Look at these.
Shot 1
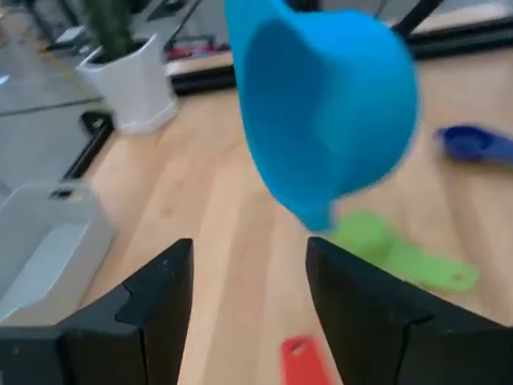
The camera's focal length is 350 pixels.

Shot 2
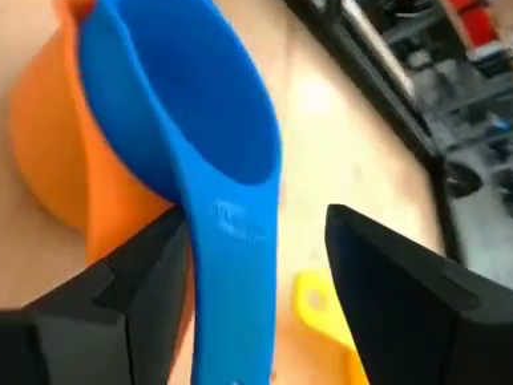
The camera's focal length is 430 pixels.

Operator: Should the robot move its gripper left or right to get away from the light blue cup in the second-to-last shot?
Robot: Left.
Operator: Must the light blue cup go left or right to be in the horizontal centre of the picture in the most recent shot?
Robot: Right.
